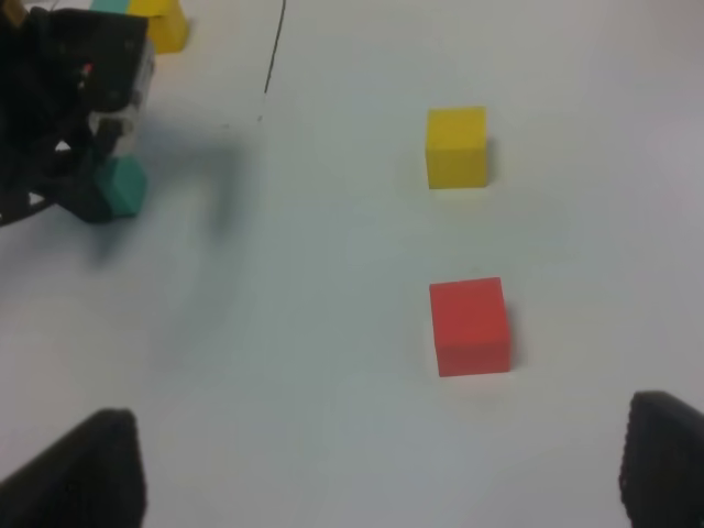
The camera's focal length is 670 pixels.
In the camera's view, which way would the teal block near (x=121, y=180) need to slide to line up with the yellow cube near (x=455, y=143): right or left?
right
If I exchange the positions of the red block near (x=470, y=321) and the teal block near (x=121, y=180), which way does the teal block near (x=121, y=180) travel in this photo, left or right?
right
